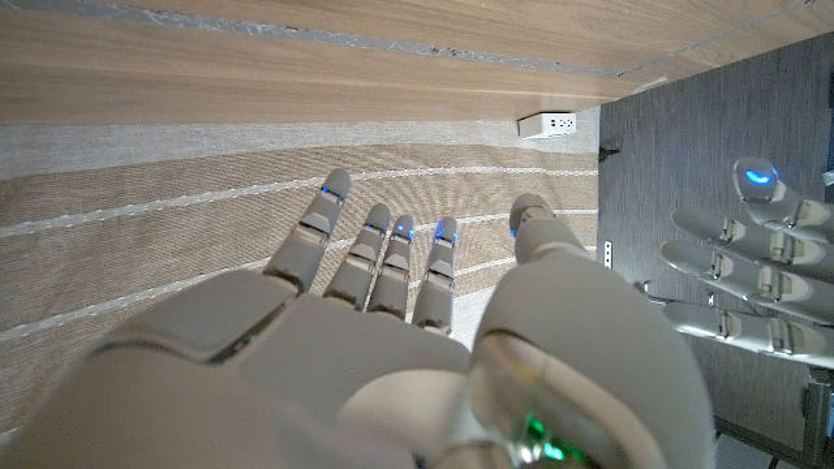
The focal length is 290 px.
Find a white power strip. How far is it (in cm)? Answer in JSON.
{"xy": [549, 124], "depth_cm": 72.9}
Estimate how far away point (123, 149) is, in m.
0.399
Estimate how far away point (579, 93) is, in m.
0.596
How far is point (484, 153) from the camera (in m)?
0.716
